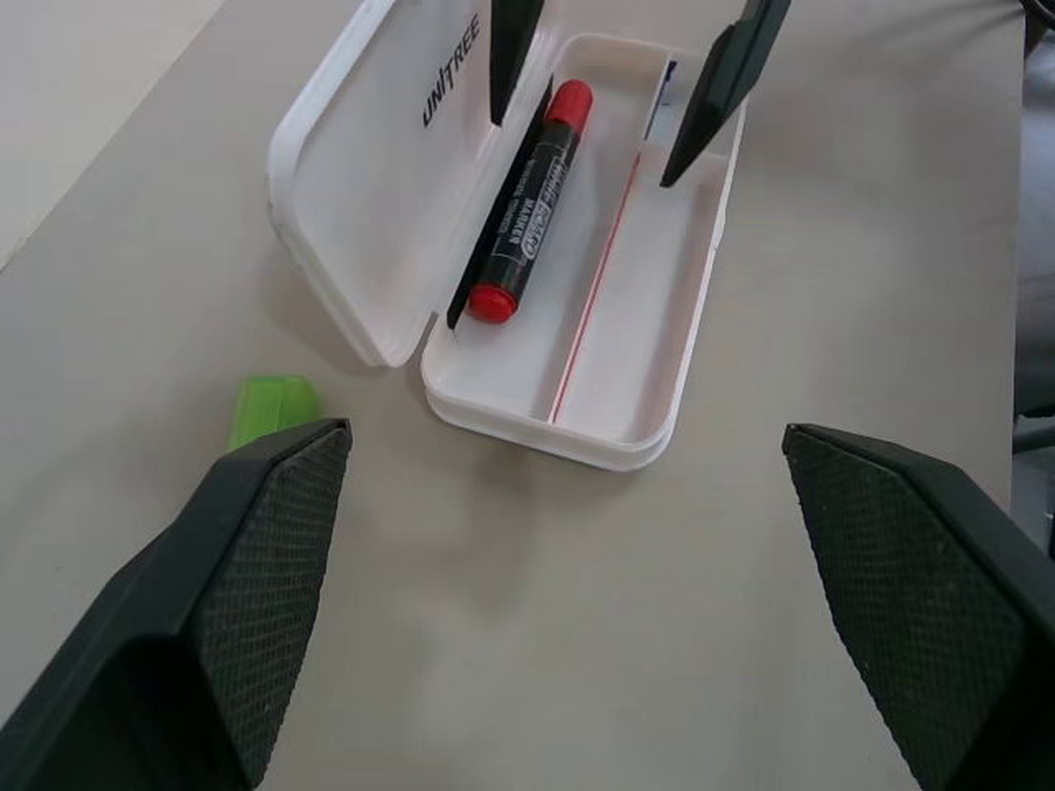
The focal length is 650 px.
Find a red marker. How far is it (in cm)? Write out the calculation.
Pixel: (497, 295)
Opposite edges: (513, 193), (554, 210)
Size in the image = sqrt((554 - 513)^2 + (210 - 193)^2) = 44 px
True size: about 1.7 cm
Depth = focal length * true size / size in the image = 650 * 1.7 / 44 = 25.1 cm
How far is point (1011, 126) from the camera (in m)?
0.273
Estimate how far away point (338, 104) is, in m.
0.161
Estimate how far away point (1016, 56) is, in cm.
29.1
